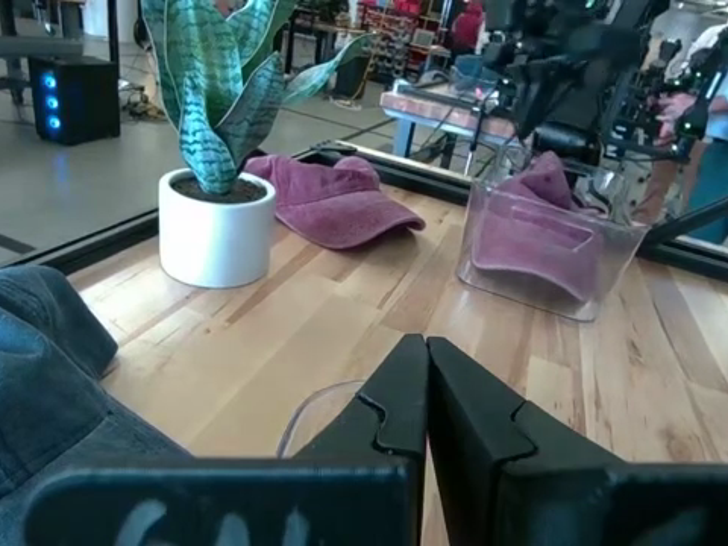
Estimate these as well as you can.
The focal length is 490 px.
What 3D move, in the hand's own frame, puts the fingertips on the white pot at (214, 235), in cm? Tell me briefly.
It's 15.2 cm left, 4.8 cm down and 28.7 cm forward.
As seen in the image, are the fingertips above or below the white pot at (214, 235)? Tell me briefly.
In the image, the fingertips are below the white pot at (214, 235).
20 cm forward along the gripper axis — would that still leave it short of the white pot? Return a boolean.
True
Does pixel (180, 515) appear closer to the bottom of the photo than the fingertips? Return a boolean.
True.
